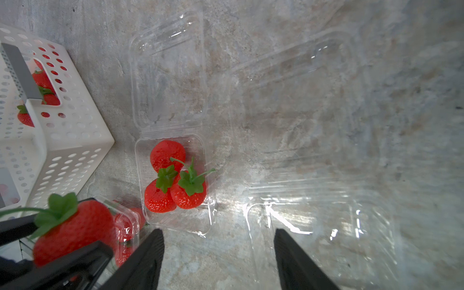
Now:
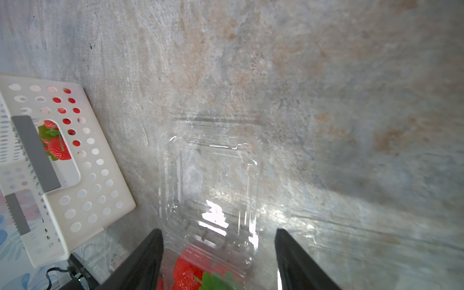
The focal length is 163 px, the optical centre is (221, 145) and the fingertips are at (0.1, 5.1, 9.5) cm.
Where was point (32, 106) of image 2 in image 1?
[20, 45]
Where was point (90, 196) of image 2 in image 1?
[70, 119]
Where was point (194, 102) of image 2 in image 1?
[156, 16]
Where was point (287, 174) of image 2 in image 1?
[225, 39]
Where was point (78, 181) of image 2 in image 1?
[60, 106]
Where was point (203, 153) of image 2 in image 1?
[166, 56]
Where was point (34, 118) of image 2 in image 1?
[22, 52]
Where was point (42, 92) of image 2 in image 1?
[28, 40]
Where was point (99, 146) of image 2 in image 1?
[79, 90]
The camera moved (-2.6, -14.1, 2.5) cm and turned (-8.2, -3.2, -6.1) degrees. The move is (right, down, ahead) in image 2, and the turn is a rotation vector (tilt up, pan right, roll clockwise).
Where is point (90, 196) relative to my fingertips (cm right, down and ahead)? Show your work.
Same point in image 1: (70, 119)
Lens distortion: small
Corrected for the turn = (70, 119) rotated by (8.2, 3.2, 6.1) degrees = (85, 81)
Disparity in y = 81 - 196 = -115 px
Pixels from centre = 81 - 145 = -64 px
Depth = (focal length * move down - pixels from centre * move ahead) / disparity = (163 * (-14.1) - (-64) * 2.5) / (-115) = (-2298.3 - (-160)) / (-115) = -2138.3 / (-115) = 18.6 cm
Right of the camera ~ -15.0 cm
Down from the camera ~ 5.5 cm
From the fingertips = (right, down, depth) - fingertips = (-15.0, 5.5, 18.6) - (0.1, 5.1, 9.5) = (-15.1, 0.4, 9.1) cm
Would the fingertips close on that exact spot? no
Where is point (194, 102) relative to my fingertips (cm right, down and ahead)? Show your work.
Same point in image 1: (156, 16)
Lens distortion: small, but non-square pixels can throw off triangulation
Depth ~ 15.2 cm
Right of the camera ~ -2.6 cm
Down from the camera ~ -3.7 cm
From the fingertips = (right, down, depth) - fingertips = (-2.6, -3.7, 15.2) - (0.1, 5.1, 9.5) = (-2.7, -8.8, 5.7) cm
Would the fingertips close on that exact spot? no
